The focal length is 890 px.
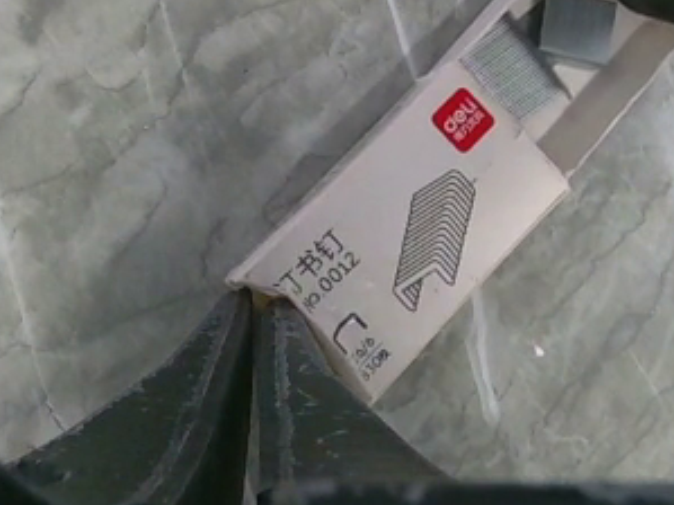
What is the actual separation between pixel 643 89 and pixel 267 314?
9.1 cm

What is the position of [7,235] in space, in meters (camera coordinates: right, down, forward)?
(-0.053, -0.003, 0.140)

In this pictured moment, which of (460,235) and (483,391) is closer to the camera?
(460,235)

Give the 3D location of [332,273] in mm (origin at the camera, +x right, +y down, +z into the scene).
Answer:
(-1, 3, 143)

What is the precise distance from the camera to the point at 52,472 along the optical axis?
75mm

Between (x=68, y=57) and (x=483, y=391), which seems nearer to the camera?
(x=68, y=57)

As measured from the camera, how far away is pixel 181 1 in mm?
147

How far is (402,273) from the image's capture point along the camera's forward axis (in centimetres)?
14.6

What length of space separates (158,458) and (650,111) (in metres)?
0.14

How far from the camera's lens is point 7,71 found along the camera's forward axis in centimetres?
13.9

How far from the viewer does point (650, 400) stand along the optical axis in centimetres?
18.3

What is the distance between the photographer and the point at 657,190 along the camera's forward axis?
0.18 meters

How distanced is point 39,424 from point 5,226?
0.03 m

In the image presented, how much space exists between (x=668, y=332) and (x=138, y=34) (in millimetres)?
120

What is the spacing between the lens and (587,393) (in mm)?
178

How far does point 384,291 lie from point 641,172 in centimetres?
6.7

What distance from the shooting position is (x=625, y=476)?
0.616 ft

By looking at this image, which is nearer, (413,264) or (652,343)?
(413,264)

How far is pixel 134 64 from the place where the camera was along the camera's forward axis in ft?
0.48

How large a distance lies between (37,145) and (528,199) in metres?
0.08

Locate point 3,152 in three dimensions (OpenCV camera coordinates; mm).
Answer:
(-54, -16, 139)
